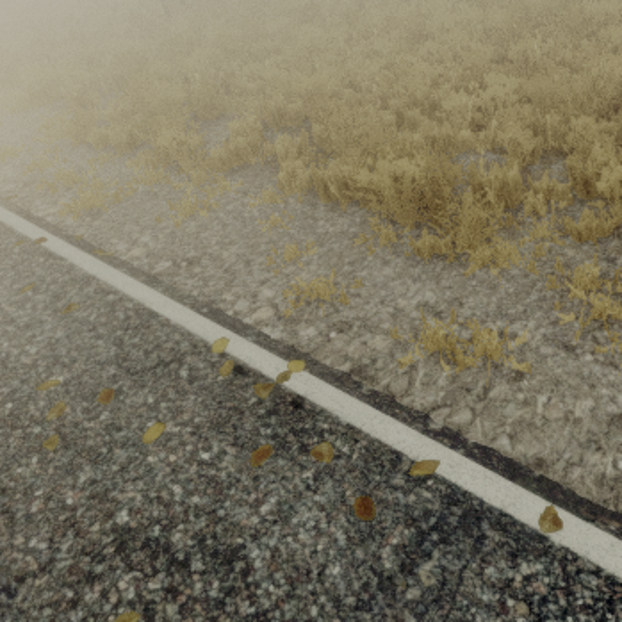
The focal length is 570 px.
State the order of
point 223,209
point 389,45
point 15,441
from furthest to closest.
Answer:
point 389,45
point 223,209
point 15,441

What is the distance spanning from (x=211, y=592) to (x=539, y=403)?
2.00m

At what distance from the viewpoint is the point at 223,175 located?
6.84 metres

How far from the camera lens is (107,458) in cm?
381

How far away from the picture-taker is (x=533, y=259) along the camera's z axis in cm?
435

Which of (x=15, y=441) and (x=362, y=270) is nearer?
(x=15, y=441)

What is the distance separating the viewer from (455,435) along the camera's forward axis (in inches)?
131

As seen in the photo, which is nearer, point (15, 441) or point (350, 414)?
point (350, 414)

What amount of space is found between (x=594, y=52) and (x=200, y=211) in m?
5.63

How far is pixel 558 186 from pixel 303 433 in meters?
3.10

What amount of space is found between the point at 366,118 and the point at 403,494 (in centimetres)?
451

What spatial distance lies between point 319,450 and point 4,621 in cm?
163

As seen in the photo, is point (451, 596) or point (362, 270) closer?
point (451, 596)

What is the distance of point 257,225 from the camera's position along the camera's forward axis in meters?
5.91

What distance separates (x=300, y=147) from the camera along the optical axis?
21.7 feet

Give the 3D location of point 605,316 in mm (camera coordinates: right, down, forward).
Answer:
(1959, 42, 3580)

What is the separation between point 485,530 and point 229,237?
12.8 feet

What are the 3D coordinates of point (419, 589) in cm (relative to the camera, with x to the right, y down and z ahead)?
(51, 122, 269)

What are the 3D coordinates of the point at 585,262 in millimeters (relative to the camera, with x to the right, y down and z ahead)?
(1981, -340, 3856)

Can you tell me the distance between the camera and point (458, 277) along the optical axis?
4451 mm

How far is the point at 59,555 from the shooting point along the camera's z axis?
3379mm

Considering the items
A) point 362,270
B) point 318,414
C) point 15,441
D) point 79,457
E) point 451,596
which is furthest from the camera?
point 362,270

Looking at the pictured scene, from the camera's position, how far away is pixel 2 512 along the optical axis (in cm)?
371
